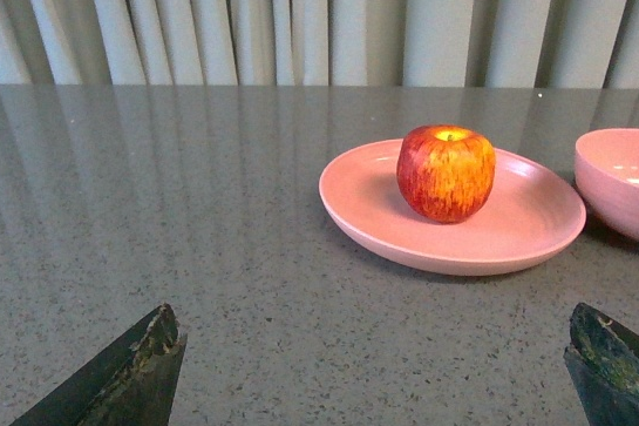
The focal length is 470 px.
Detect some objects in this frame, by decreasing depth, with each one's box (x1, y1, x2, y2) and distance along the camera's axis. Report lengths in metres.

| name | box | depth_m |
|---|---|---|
| pink plate | [319, 140, 586, 276] | 0.358 |
| red apple | [396, 124, 496, 223] | 0.319 |

